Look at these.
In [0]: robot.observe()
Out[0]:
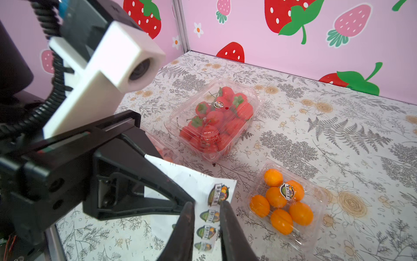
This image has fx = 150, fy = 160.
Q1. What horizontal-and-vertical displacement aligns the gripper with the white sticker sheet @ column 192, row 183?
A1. Left: 1.1 centimeters, then up: 0.4 centimeters

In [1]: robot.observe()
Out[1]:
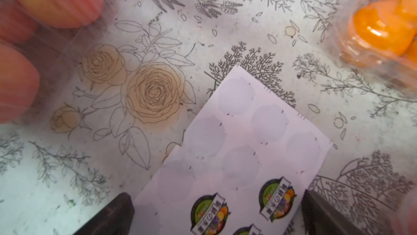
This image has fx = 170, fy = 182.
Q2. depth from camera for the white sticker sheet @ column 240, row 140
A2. Around 10.7 centimeters

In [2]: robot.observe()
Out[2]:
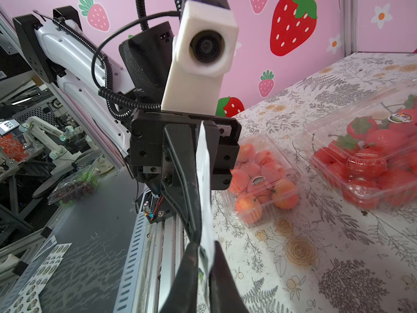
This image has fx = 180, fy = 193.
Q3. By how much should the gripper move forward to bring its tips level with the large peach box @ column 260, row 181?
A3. Around 18.9 centimeters

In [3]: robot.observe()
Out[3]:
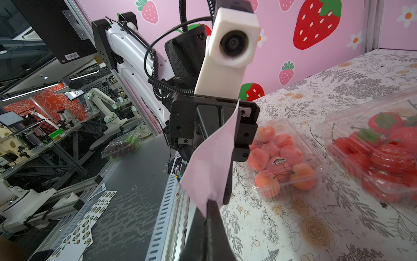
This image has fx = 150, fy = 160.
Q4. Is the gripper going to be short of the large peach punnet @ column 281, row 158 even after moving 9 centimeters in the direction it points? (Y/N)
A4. Y

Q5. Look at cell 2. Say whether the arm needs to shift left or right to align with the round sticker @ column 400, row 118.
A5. Right

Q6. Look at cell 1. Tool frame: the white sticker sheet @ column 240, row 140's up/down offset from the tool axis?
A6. Up: 2.2 centimeters

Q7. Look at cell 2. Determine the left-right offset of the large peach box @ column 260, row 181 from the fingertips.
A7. Right: 9.9 centimeters

